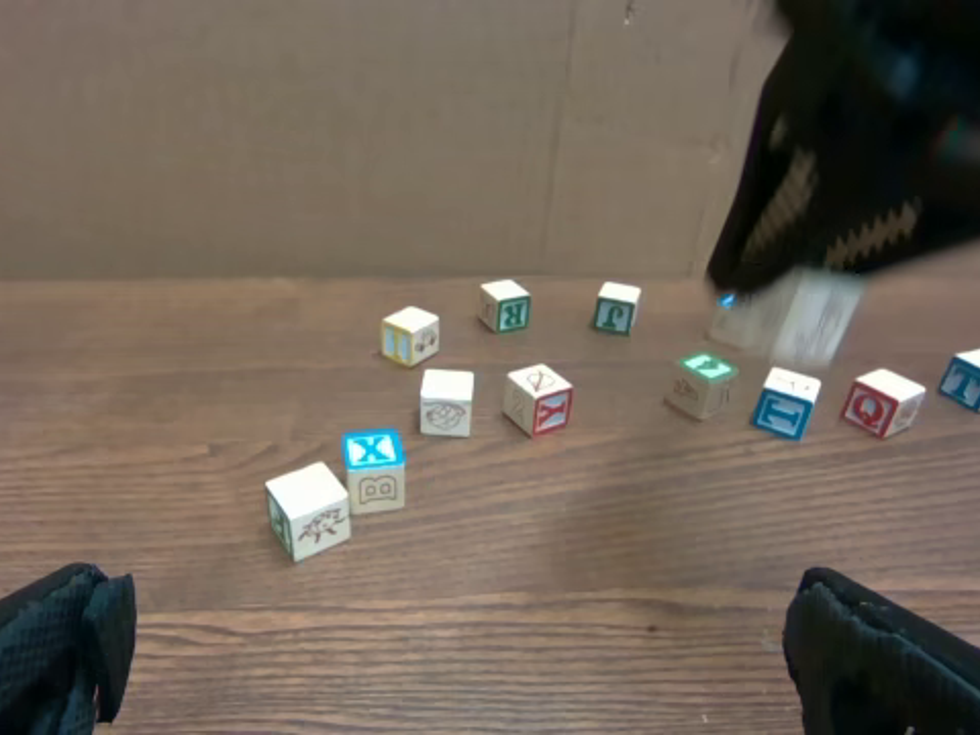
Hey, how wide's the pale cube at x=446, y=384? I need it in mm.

30 mm

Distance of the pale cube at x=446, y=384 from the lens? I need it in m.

0.401 m

